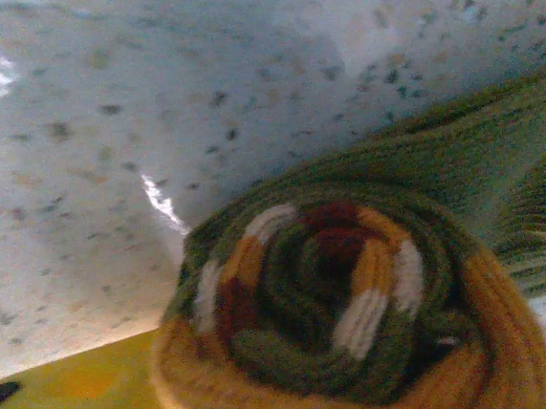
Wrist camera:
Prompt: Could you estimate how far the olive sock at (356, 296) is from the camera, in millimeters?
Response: Roughly 63 millimeters

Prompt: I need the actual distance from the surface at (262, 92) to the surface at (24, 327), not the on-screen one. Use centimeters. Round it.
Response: Roughly 8 centimeters

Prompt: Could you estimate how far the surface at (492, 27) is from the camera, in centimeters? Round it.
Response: Roughly 7 centimeters

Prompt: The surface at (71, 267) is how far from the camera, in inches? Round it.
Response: Roughly 3 inches

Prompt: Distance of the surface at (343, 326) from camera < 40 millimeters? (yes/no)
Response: No

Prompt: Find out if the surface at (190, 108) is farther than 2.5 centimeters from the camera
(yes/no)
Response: Yes

